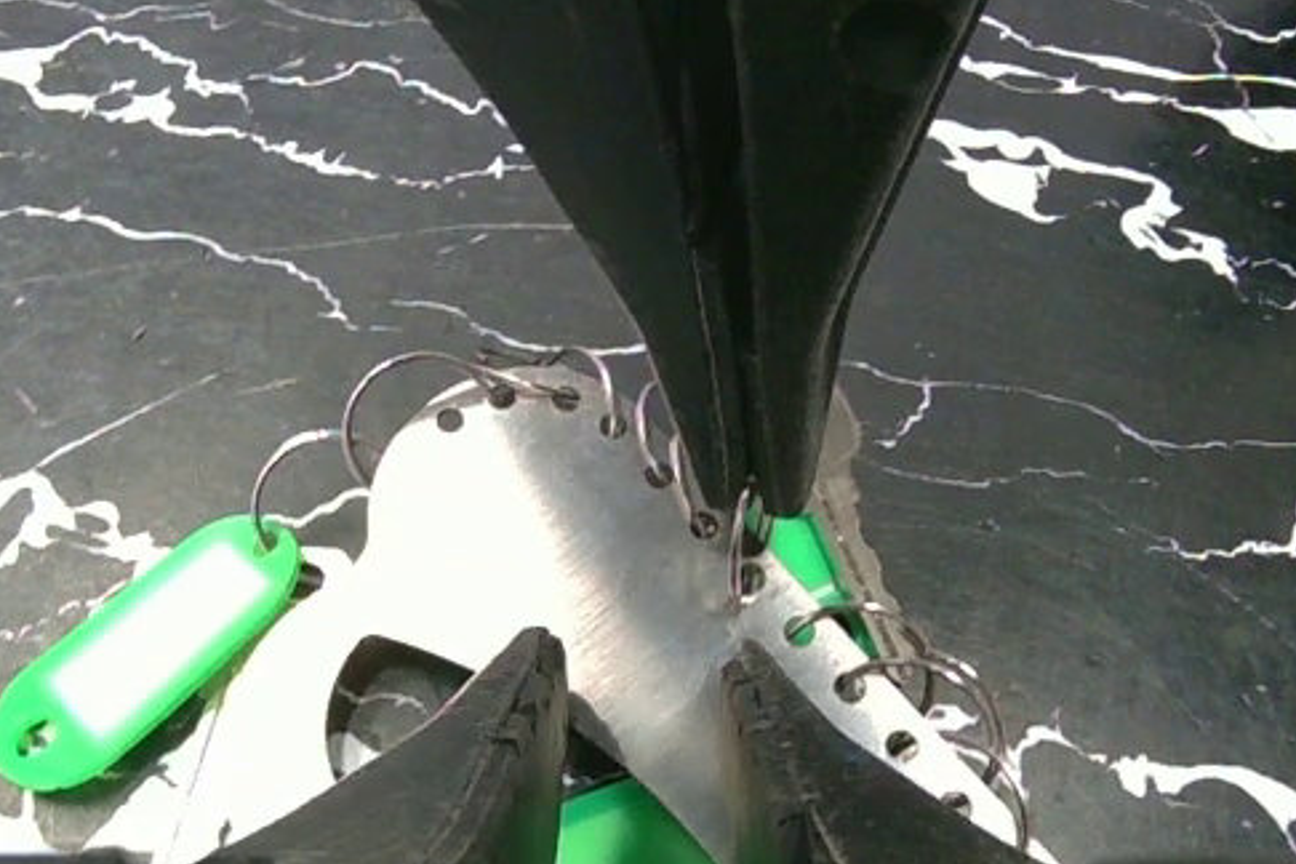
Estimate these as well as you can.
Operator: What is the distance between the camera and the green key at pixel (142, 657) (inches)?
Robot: It's 6.2 in away.
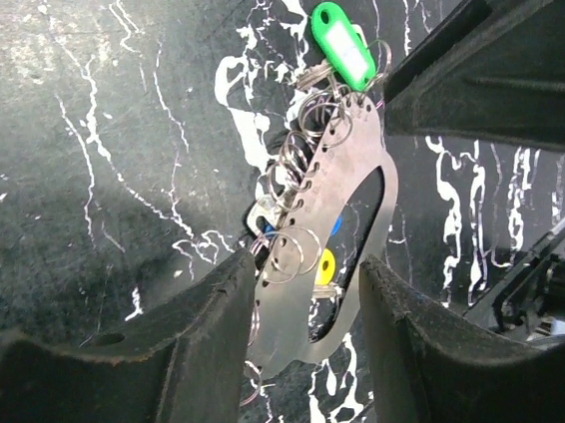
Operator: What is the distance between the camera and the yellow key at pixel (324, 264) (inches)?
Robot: It's 8.9 in away.
